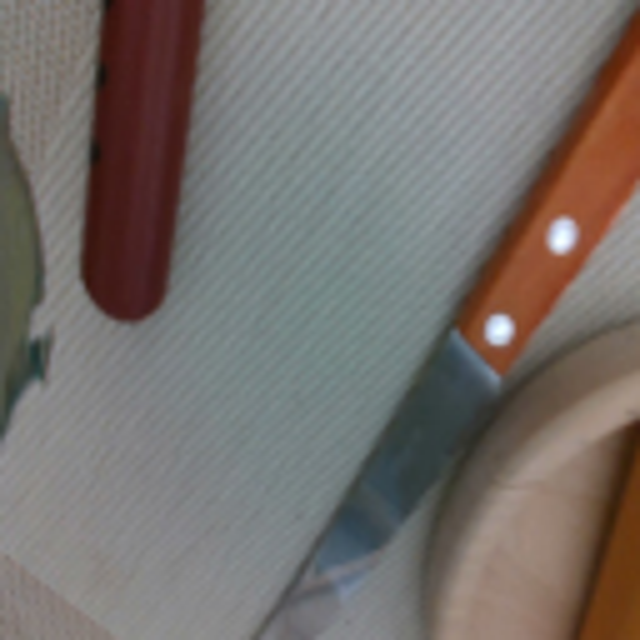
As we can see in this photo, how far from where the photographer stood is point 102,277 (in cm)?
13.7

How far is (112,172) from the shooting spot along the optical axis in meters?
0.13

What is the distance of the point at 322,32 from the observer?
135mm

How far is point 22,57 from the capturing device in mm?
130

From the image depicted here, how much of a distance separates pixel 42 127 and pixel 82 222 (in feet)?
0.06

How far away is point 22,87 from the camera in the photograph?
13.2 cm

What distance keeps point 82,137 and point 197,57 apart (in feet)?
0.10

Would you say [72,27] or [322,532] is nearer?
[72,27]

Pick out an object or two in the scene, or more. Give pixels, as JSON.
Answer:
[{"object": "sausage stick", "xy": [137, 152]}, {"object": "knife", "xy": [487, 327]}]

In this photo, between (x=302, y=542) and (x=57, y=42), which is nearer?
(x=57, y=42)

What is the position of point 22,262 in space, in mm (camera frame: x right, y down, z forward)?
(-70, -11, 144)

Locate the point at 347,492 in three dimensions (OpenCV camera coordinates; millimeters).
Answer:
(8, 36, 174)

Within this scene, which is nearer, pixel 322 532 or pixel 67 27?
pixel 67 27

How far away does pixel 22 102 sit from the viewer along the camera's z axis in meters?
0.13

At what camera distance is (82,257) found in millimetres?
140

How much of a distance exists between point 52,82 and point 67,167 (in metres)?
0.01

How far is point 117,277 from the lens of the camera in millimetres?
137
